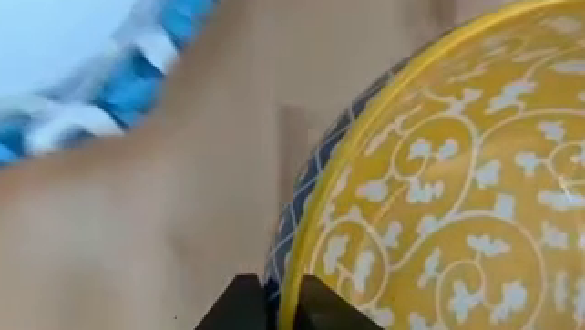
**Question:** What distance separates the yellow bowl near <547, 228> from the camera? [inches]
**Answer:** Approximately 5.7 in

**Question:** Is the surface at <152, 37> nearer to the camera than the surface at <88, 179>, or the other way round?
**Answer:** The surface at <152, 37>

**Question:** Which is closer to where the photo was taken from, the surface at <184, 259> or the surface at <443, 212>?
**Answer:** The surface at <443, 212>

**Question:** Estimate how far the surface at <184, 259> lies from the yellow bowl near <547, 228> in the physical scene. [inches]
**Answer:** Approximately 4.3 in

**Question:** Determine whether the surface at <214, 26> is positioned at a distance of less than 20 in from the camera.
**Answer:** Yes

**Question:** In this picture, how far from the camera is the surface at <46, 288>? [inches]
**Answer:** Approximately 7.2 in

